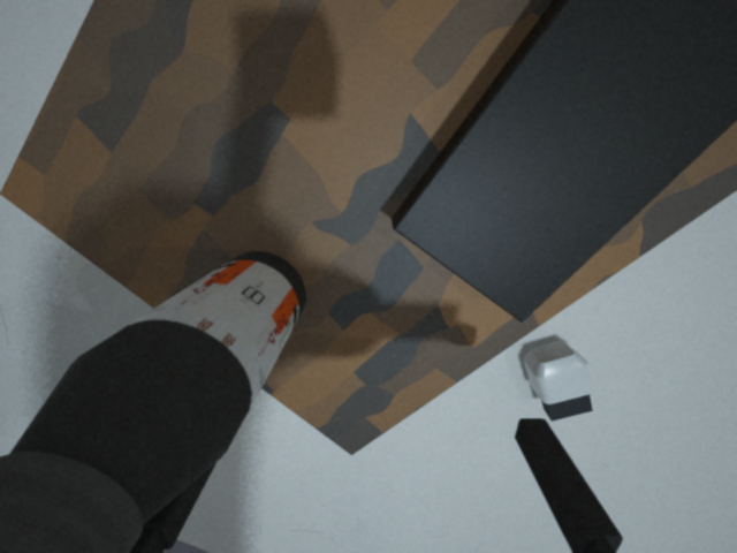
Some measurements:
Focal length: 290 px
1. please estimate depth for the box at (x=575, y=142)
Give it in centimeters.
9.8 cm
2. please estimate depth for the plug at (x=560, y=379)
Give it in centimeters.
14.2 cm
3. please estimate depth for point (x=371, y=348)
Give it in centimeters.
16.1 cm
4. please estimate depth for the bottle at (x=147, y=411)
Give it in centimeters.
6.1 cm
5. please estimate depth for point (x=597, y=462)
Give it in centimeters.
18.5 cm
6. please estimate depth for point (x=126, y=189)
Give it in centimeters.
13.5 cm
